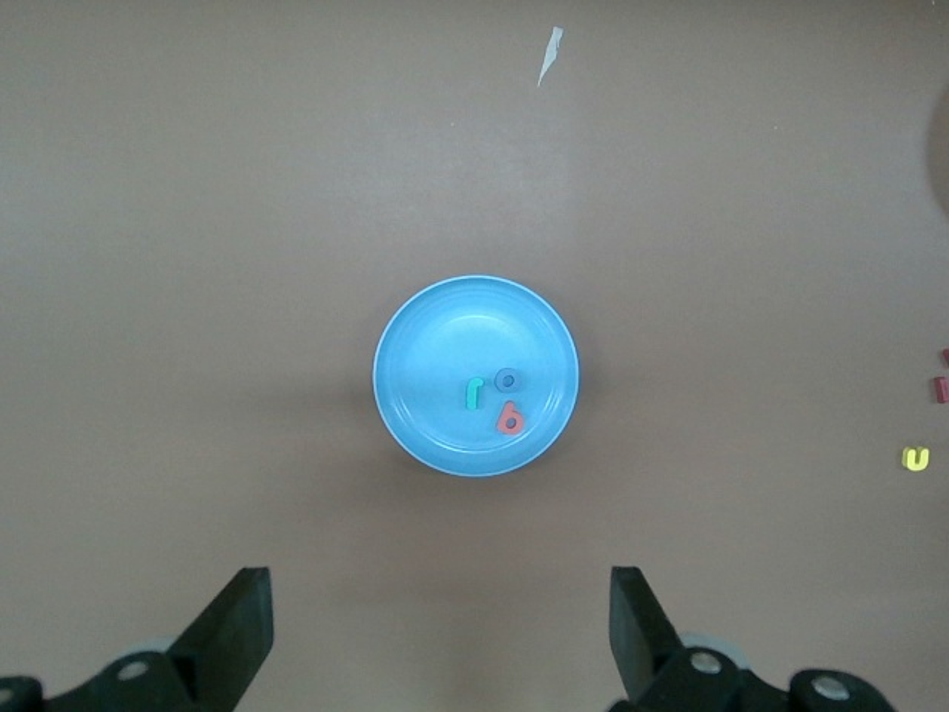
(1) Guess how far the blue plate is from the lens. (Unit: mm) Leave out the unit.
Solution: 571
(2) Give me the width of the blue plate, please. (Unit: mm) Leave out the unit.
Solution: 196
